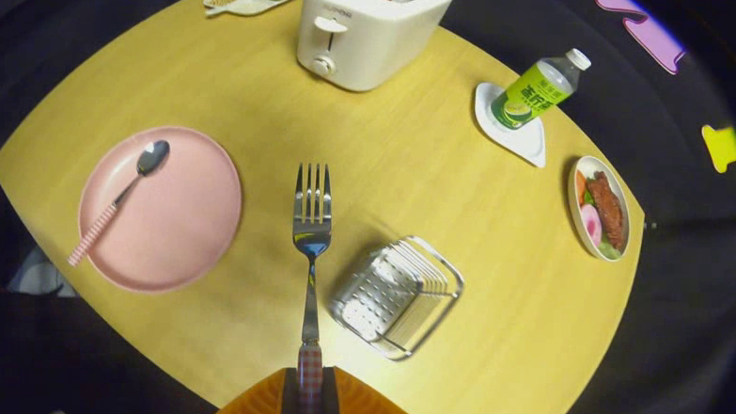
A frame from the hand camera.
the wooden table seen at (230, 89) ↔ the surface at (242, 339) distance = 366 millimetres
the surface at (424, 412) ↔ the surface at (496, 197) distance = 328 millimetres
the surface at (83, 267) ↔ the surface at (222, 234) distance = 202 millimetres
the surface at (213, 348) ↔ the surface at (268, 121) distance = 315 millimetres
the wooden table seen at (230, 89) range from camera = 368 millimetres
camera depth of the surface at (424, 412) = 283 millimetres
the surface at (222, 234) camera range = 296 millimetres
